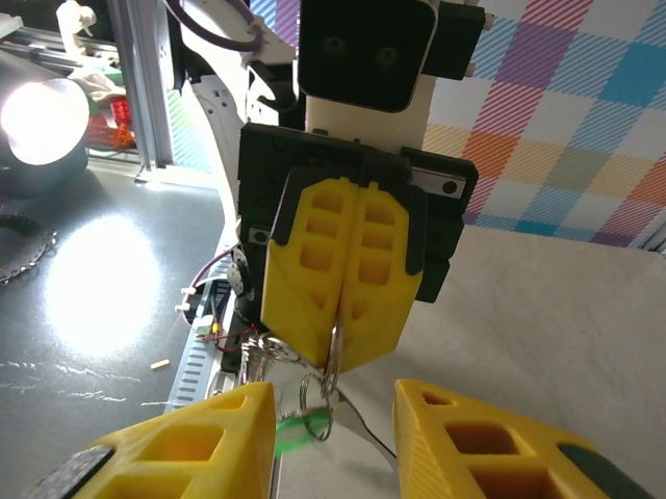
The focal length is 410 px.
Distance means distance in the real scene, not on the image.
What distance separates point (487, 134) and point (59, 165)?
0.703m

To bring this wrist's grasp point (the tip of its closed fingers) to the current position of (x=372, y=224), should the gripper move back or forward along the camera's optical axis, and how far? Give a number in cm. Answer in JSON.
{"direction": "forward", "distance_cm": 4.6}

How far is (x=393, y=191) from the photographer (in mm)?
149

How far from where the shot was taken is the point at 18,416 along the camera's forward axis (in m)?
0.428

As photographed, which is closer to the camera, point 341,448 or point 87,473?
point 87,473

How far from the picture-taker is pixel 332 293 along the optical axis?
122 millimetres

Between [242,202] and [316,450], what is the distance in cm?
36.4

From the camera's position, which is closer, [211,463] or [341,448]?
[211,463]

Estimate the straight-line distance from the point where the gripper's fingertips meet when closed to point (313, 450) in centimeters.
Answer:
40.4

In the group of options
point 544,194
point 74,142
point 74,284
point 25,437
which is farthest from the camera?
point 544,194

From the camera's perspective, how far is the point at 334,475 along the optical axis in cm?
43.7

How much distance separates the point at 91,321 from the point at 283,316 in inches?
19.31

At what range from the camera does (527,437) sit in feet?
0.214

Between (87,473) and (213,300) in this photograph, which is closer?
(87,473)

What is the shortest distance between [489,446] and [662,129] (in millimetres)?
855

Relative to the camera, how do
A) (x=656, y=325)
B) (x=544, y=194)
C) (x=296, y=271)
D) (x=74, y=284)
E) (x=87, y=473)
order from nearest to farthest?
(x=87, y=473), (x=296, y=271), (x=74, y=284), (x=656, y=325), (x=544, y=194)

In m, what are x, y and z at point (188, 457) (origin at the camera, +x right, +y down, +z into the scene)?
(-0.026, 0.038, 0.075)

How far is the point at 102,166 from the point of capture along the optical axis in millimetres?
732

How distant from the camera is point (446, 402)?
0.078 m

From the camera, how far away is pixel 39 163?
566 mm

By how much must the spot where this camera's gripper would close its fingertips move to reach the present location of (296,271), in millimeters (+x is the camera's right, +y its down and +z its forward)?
(-11, -29, 31)

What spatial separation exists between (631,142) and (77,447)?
3.045 ft

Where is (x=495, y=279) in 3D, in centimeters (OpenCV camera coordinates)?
(28.2, 4.7, 68.6)

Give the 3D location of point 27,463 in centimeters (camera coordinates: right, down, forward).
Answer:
(-29.7, 21.0, 40.1)

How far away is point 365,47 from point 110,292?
534 mm

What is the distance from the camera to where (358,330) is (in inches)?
4.67

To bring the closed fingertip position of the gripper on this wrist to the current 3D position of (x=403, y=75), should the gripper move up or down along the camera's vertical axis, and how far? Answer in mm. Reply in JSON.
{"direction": "up", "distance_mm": 94}
